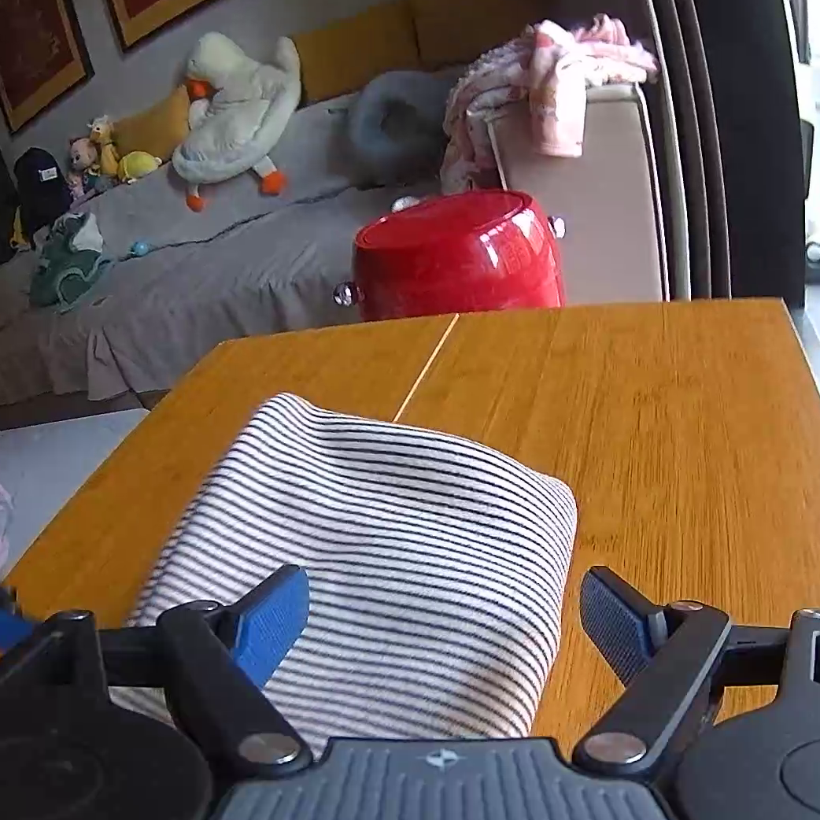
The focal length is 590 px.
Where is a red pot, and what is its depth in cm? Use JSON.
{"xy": [459, 259], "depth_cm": 61.5}
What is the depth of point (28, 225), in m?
2.00
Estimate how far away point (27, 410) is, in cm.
161.2
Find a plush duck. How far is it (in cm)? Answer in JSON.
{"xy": [231, 108], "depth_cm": 152.2}
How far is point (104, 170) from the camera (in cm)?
188.5
